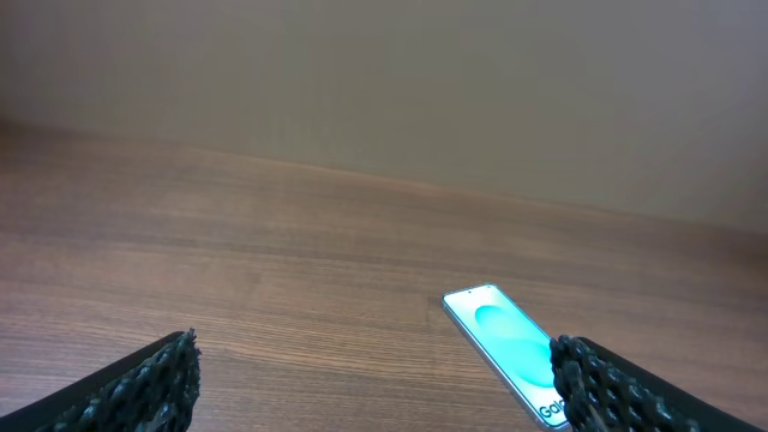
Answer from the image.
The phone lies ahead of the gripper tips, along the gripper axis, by 194 millimeters.
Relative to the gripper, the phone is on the right.
